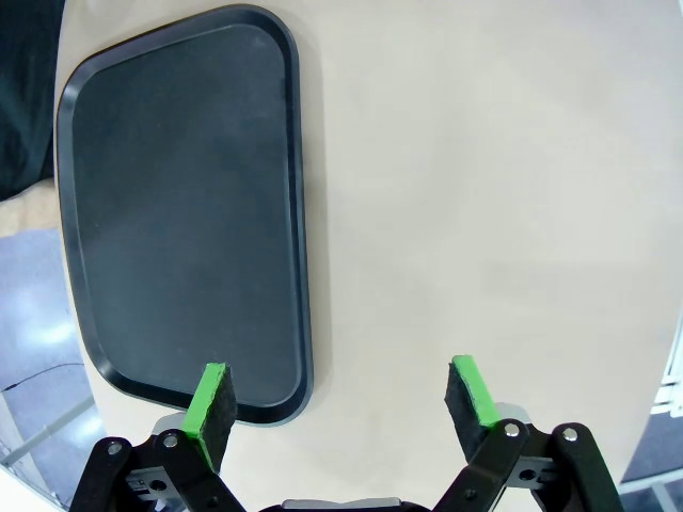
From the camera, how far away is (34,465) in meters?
2.375

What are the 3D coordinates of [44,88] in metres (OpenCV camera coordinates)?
(-0.348, -0.207, 0.323)

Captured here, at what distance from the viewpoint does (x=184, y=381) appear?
34.0 cm

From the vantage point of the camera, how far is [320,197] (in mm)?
271

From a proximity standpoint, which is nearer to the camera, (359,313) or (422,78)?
(422,78)

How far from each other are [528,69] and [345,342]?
241mm

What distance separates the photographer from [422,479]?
0.310 m

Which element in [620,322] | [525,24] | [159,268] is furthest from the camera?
[159,268]

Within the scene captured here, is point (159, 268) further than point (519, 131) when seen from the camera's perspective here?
Yes

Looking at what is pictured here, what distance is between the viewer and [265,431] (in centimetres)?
33.6

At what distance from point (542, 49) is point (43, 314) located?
92.19 inches

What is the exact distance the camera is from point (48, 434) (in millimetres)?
1290

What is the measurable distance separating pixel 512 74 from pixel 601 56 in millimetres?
74

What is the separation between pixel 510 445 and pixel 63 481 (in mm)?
3642

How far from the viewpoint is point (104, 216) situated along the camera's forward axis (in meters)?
0.321

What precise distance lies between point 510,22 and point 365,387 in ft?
0.970

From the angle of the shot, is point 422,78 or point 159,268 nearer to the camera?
point 422,78

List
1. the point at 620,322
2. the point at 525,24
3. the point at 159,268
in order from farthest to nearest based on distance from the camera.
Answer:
the point at 159,268, the point at 620,322, the point at 525,24

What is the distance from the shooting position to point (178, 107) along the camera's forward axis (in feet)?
0.911

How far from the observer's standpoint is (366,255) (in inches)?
10.76

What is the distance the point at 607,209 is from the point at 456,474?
25.4 centimetres

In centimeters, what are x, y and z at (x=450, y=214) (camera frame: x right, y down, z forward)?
(7.5, -3.3, 25.3)

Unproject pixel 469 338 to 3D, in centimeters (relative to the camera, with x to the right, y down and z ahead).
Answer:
(9.5, 5.5, 27.0)
